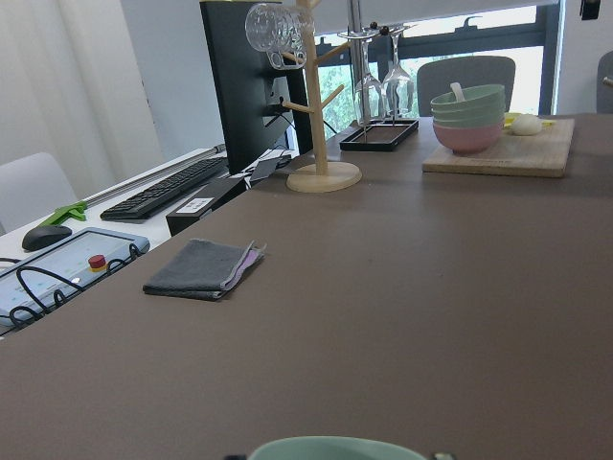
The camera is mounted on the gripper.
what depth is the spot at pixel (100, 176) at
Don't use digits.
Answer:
Two hundred thirty-three centimetres.
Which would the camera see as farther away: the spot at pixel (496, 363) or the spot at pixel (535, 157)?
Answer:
The spot at pixel (535, 157).
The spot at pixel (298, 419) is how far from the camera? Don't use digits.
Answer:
Thirty-six centimetres.
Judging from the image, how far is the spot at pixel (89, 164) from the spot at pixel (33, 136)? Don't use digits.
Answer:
Twenty-nine centimetres.
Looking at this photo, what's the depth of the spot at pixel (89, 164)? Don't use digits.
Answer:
Two hundred twenty-eight centimetres.
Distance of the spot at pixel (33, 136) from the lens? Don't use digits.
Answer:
Two hundred twenty-one centimetres.
